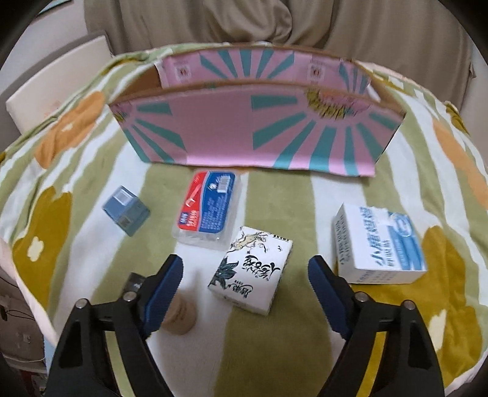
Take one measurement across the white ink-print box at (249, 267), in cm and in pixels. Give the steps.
Real span ≈ 4.7 cm
Edge pixels: (222, 258), (280, 279)
Apparent span = √((280 − 222)² + (279 − 258)²) = 62 px
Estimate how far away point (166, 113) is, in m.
0.156
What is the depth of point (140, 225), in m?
0.184
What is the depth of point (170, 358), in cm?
10.4
